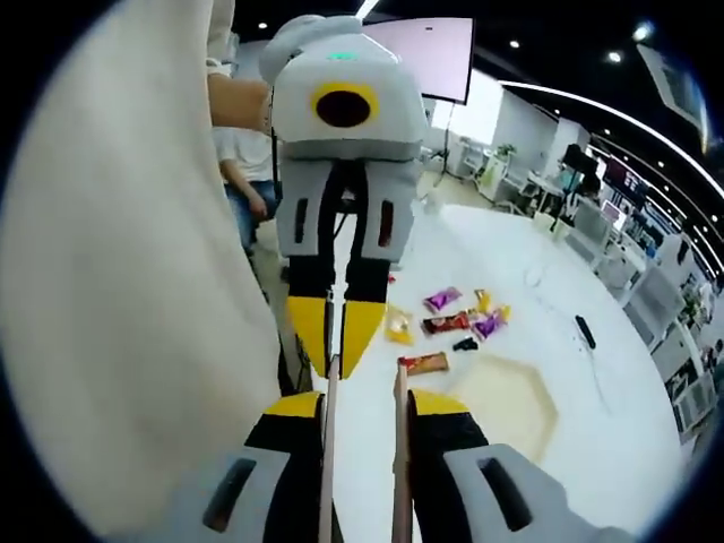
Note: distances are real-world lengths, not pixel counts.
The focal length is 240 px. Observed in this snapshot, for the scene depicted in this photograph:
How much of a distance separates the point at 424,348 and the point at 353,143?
34.2 centimetres

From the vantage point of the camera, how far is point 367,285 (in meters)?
0.12

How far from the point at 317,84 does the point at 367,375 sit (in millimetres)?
341

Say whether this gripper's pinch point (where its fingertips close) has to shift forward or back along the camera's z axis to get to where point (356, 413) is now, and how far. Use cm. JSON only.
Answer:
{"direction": "forward", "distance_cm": 15.8}

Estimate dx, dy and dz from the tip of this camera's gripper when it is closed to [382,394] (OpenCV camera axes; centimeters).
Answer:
(1.2, 10.5, 18.4)

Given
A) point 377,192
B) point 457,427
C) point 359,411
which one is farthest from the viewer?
point 359,411

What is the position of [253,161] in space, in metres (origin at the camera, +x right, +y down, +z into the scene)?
(-0.619, -0.660, 1.100)

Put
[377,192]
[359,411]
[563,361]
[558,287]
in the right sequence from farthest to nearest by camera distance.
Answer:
[558,287], [563,361], [359,411], [377,192]

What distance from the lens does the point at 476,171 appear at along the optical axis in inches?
149.76

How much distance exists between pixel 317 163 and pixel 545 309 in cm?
63.5

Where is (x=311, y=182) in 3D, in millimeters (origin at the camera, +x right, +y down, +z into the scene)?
(-31, -56, 126)

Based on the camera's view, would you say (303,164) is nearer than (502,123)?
Yes

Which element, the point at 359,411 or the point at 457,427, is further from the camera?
the point at 359,411

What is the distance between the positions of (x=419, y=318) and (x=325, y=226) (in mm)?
335

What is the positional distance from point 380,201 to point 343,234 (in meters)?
0.49

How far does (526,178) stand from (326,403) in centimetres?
398.6

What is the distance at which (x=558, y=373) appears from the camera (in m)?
0.35

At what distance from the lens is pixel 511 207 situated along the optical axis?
3260 mm

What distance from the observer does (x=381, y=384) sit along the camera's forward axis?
324 mm

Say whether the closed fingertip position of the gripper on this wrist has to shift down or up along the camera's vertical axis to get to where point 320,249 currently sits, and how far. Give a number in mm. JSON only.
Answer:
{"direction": "up", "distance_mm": 72}

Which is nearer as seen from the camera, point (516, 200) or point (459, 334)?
point (459, 334)

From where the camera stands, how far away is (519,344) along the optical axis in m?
0.40

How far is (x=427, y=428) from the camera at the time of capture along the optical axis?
0.07 m

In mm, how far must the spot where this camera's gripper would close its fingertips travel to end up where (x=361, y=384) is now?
215

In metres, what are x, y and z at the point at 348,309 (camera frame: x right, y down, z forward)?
(-0.009, 0.015, 0.122)

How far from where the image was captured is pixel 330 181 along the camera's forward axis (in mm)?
129

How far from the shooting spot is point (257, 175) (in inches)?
46.35
